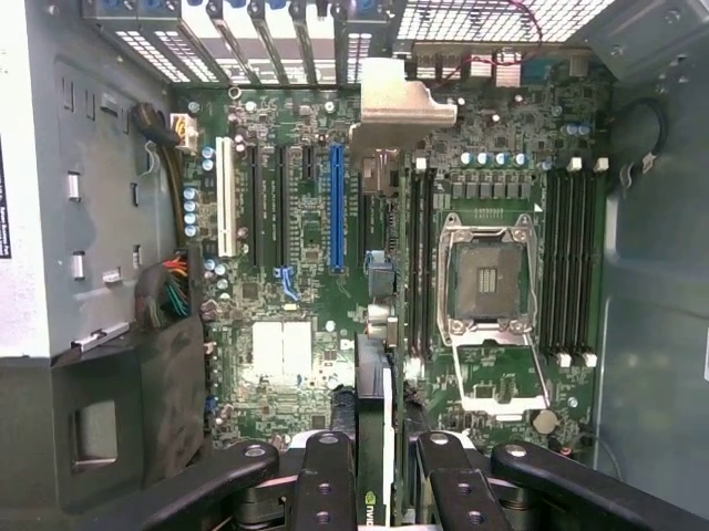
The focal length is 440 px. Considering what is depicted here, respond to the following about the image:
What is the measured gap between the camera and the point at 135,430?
0.727 ft

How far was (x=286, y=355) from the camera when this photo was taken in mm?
333

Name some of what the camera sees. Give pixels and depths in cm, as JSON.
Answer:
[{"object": "gpu", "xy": [377, 410], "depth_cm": 13.0}, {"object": "green motherboard", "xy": [278, 354], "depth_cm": 33.3}]

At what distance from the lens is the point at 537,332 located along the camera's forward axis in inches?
13.46

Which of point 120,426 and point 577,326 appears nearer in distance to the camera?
point 120,426

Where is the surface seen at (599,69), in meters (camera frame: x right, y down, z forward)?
(0.183, -0.150, 0.320)

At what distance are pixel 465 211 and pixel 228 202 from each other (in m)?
0.176

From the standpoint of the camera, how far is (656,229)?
0.283m

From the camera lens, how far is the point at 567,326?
1.110ft

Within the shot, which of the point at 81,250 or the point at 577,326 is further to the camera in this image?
the point at 577,326

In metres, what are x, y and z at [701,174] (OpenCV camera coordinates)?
(0.198, -0.055, 0.245)

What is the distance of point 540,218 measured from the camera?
13.12 inches

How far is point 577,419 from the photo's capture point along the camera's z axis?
0.351 m

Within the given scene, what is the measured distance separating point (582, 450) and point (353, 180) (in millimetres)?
285

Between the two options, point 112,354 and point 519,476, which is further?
point 112,354

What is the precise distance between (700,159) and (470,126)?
14.4 cm

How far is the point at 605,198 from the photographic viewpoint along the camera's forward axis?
13.09 inches

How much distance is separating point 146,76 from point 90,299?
15.3 cm
